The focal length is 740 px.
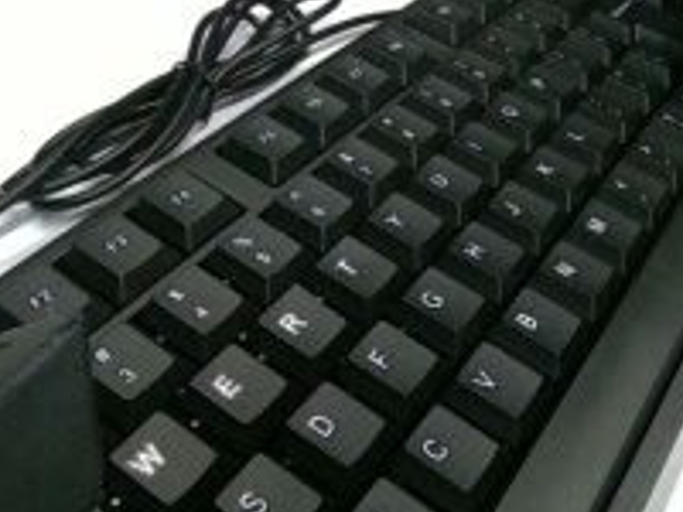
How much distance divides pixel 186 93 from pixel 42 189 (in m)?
0.051

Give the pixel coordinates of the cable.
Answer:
(155, 104)

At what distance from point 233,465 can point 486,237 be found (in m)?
0.078

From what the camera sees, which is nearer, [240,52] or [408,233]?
[408,233]

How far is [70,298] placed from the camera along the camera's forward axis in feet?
0.484

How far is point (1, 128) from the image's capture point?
0.702ft

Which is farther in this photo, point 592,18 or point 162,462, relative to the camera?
point 592,18

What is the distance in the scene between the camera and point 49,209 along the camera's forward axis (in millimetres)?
188

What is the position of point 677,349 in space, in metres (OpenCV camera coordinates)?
(0.074, 0.021, 0.159)

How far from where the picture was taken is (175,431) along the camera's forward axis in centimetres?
13.0

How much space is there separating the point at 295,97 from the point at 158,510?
11.5cm

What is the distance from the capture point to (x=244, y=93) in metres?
0.235

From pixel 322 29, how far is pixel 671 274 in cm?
15.3

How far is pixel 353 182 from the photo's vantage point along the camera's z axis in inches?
7.09

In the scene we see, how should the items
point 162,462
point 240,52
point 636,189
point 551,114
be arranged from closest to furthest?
1. point 162,462
2. point 636,189
3. point 551,114
4. point 240,52

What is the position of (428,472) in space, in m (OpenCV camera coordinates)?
(0.016, 0.039, 0.131)

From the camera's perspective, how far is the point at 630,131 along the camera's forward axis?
8.26 inches

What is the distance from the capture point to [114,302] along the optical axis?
0.500 ft
